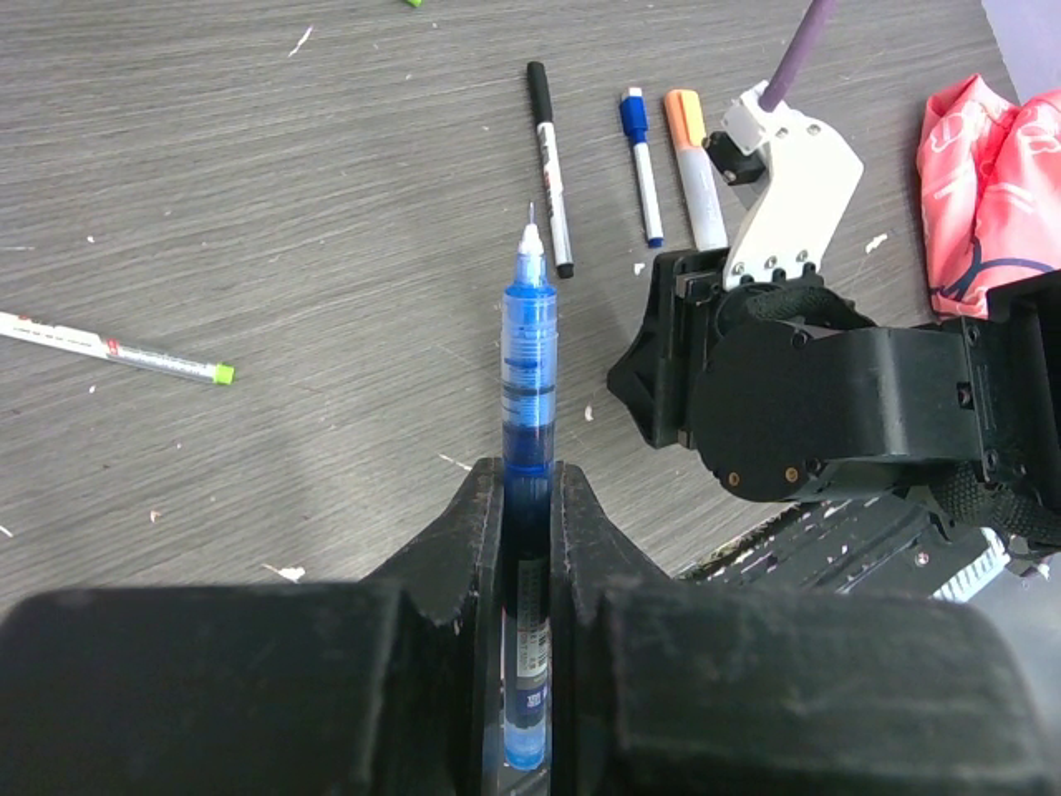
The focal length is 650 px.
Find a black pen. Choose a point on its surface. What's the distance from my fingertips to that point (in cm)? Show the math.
Where the fingertips would meet: at (521, 475), depth ≈ 14.9 cm
Black pen: at (549, 166), depth ≈ 40.5 cm
Ahead = object depth - fingertip depth = 40.5 - 14.9 = 25.6 cm
Right of the fingertips ≈ 1.4 cm
Down from the fingertips ≈ -16.3 cm
Straight-line distance = √(ahead² + right² + down²) = √(25.6² + 1.4² + (-16.3)²) = 30.4 cm
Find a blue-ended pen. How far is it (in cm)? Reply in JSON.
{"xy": [642, 166], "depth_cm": 43.5}
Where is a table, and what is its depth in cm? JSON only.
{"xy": [249, 199], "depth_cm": 34.0}
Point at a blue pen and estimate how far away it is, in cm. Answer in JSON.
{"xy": [529, 365], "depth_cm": 11.5}
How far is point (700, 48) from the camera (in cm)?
48.2
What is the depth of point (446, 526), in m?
0.102
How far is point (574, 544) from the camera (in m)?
0.094
